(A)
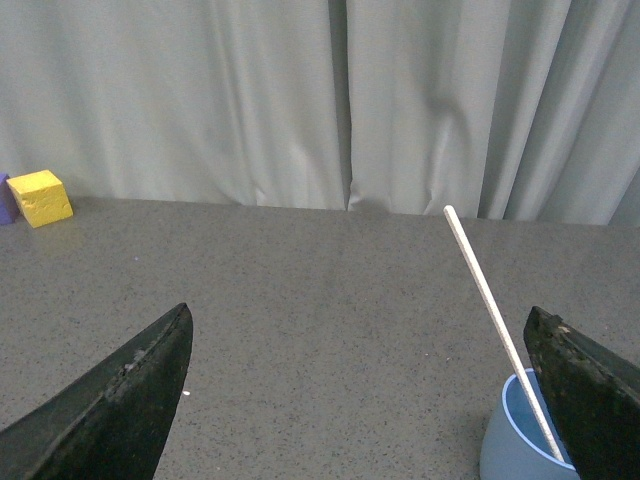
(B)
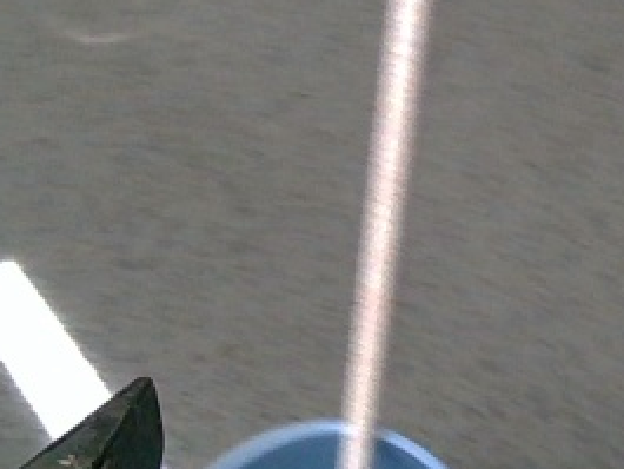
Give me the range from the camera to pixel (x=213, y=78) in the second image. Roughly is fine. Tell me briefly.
Looks like 19 in.
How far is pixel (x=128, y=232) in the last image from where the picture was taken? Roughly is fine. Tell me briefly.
I'd estimate 17 in.
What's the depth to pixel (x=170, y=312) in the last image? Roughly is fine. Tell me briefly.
Pixel (x=170, y=312) in the last image sits about 16 in away.
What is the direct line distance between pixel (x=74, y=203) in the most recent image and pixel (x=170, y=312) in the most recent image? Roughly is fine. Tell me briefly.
Estimated: 4 in.
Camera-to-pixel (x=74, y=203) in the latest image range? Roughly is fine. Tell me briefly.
Close to 18 in.
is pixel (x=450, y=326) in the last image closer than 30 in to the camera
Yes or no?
Yes.
